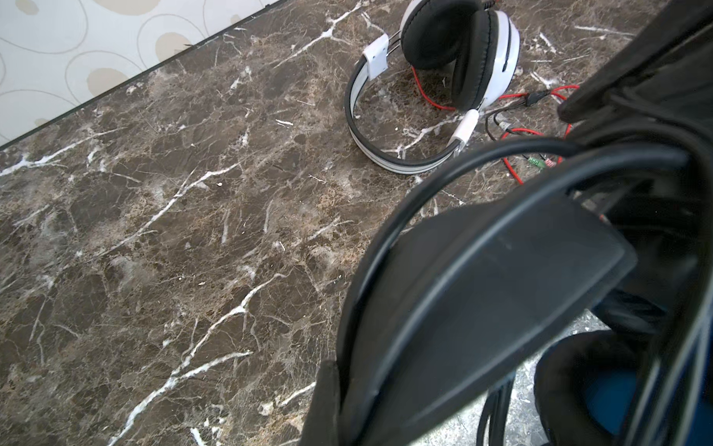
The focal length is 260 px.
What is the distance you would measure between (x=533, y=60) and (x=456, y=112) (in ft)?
0.48

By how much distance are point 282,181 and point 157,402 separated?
26.9 centimetres

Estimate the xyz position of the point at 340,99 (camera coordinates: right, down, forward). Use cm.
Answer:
(-2.4, -16.6, 37.6)

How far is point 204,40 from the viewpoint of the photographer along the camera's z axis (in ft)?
1.37

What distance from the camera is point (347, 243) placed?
320 millimetres

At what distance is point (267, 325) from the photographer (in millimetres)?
294

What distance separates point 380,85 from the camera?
1.254ft

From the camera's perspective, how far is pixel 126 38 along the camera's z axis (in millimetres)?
373

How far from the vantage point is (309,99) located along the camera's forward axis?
376 mm

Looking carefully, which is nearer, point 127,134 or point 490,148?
point 490,148

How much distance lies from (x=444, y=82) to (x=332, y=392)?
41.3 cm

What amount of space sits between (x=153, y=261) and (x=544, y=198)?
391 millimetres

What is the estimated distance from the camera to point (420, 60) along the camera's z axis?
0.36 meters

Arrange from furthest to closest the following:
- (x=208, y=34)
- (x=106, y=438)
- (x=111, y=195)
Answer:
1. (x=208, y=34)
2. (x=111, y=195)
3. (x=106, y=438)

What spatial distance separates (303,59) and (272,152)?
15.2 centimetres

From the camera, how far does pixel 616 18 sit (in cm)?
41.6

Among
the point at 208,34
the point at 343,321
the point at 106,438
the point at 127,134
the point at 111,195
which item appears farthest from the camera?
the point at 208,34

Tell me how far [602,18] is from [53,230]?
83.0 centimetres

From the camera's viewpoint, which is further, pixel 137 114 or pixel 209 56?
pixel 209 56

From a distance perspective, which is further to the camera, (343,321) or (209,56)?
(209,56)

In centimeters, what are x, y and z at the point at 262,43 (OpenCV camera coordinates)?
(-14.7, -26.1, 40.3)

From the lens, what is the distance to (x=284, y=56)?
15.62 inches

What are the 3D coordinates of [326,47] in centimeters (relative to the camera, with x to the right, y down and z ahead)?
(-4.7, -25.1, 40.1)
